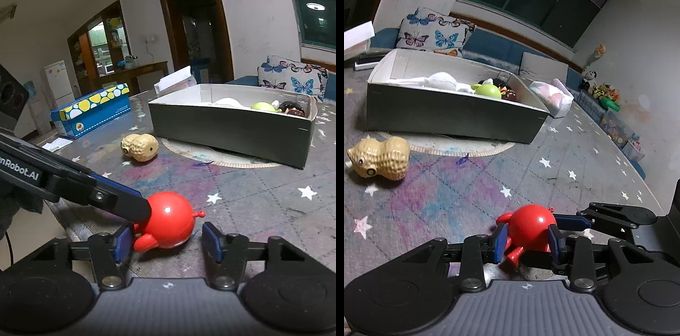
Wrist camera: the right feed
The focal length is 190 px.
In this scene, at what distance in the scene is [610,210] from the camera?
0.198 metres

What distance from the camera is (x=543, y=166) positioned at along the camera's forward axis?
32.2 cm

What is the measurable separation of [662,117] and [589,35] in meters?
1.840

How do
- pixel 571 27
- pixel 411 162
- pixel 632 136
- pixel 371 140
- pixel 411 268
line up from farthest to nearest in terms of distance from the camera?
pixel 571 27 → pixel 632 136 → pixel 411 162 → pixel 371 140 → pixel 411 268

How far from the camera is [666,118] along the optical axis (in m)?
1.531

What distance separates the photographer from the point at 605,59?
7.143 feet

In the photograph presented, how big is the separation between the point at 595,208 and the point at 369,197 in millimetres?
253

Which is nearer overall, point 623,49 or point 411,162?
point 411,162

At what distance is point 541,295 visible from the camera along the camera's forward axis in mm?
52

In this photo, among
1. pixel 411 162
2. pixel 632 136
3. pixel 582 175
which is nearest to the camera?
pixel 411 162

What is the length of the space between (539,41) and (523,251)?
9.471ft

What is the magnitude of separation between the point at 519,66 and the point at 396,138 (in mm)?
2084

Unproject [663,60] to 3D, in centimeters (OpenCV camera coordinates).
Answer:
(173.5, -133.9, 146.2)

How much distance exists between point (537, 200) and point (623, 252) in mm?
182

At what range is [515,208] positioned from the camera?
232 mm

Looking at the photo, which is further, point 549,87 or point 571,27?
point 571,27

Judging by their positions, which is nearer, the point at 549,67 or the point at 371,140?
the point at 371,140

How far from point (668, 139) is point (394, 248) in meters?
2.272

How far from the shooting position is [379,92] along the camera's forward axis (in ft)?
0.574

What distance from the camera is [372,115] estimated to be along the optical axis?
192 mm

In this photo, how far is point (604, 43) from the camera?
215.8 centimetres

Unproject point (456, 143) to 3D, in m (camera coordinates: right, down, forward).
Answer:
(-0.080, -0.036, 0.269)

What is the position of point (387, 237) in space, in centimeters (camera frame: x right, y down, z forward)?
(-11.4, 5.9, 13.8)
